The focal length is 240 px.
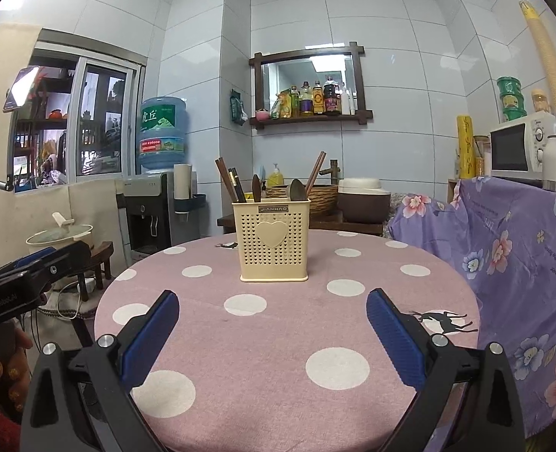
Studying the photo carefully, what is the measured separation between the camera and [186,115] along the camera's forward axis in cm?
117.7

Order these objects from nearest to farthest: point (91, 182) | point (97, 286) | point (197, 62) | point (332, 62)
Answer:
point (97, 286)
point (91, 182)
point (197, 62)
point (332, 62)

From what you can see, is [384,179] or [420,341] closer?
[420,341]

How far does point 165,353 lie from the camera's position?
0.236 meters

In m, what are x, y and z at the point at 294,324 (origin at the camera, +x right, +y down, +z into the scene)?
(0.023, 0.138, 0.311)

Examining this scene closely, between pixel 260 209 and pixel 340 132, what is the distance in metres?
1.136

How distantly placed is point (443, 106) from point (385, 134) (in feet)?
1.555

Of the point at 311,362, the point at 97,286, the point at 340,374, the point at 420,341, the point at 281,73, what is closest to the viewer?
the point at 420,341

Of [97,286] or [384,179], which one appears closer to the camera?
[97,286]

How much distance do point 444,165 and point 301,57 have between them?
115.1 centimetres

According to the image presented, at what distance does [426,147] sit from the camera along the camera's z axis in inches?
45.91

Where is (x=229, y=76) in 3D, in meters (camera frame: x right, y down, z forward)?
(-0.280, -0.879, 1.155)

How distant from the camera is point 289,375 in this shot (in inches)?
8.38

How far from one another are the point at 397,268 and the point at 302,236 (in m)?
0.242

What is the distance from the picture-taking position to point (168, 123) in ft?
3.311

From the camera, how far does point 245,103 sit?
4.534 feet

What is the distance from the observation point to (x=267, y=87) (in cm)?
140.6

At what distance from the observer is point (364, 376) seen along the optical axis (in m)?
0.200

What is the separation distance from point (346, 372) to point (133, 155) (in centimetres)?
144.8

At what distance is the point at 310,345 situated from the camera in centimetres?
26.3

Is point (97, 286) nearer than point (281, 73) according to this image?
Yes

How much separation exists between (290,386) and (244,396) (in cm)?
4.8

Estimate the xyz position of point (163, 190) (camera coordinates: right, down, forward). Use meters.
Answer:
(-0.531, -0.166, 0.991)
